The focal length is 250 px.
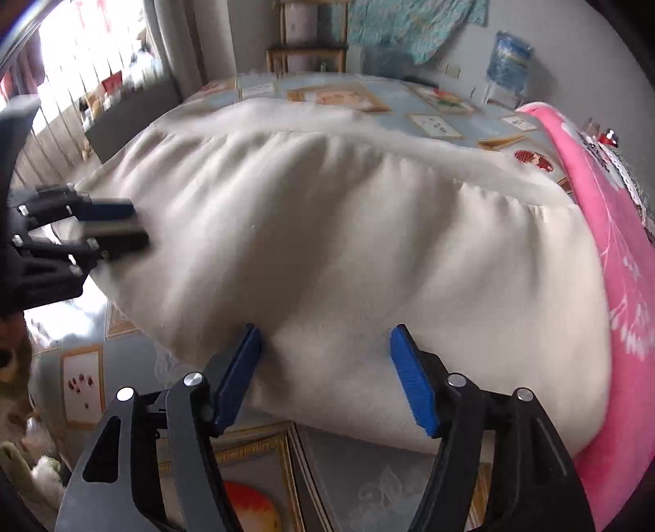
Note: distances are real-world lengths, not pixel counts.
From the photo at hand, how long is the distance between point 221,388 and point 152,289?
0.093m

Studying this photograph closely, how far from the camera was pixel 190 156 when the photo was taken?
0.186 meters

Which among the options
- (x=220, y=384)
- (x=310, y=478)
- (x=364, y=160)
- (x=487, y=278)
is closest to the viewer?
(x=220, y=384)

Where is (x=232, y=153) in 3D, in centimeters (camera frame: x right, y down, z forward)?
(-7.0, -8.9, 16.7)

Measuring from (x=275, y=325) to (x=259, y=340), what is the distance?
1.3 cm

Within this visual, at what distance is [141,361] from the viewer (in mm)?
128

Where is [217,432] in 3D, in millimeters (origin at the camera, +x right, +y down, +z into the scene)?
(-32, 48, 58)

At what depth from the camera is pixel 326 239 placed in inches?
5.36

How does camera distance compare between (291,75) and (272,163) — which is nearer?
(272,163)

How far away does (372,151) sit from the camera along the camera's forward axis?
0.160 meters

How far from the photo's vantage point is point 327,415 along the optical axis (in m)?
0.106

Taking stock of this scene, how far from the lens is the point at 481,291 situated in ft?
0.407

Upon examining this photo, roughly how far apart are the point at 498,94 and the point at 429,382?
173.7cm

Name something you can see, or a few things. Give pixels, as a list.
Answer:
- pink blanket [594, 228]

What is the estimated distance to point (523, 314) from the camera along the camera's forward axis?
0.379ft

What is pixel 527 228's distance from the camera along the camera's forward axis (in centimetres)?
13.7

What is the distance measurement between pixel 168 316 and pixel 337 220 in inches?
4.27

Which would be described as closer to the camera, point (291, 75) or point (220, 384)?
point (220, 384)
